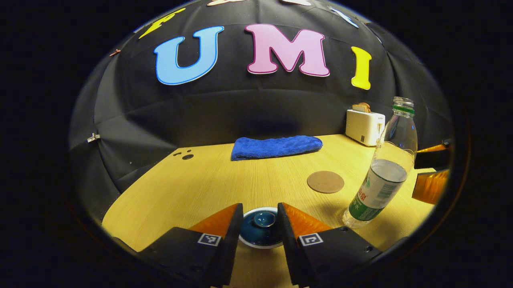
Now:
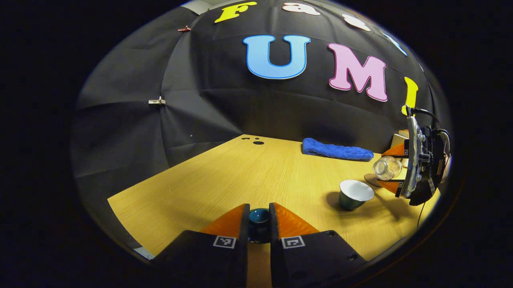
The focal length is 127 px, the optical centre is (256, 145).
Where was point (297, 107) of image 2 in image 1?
[217, 107]
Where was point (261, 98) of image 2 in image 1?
[178, 107]
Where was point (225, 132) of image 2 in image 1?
[160, 151]
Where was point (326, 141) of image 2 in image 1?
[264, 136]
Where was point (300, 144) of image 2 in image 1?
[232, 147]
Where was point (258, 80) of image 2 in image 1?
[170, 88]
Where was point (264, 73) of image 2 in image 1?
[173, 79]
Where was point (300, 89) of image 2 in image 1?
[216, 85]
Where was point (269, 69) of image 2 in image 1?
[178, 74]
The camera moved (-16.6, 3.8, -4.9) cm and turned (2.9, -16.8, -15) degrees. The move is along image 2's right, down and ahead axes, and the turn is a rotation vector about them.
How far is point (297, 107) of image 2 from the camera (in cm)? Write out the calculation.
Same point in image 1: (217, 107)
Lens distortion: too large to triangulate
Estimated depth ~ 56.8 cm
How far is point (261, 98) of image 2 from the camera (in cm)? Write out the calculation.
Same point in image 1: (178, 107)
Lens distortion: too large to triangulate
Estimated depth ~ 59.9 cm
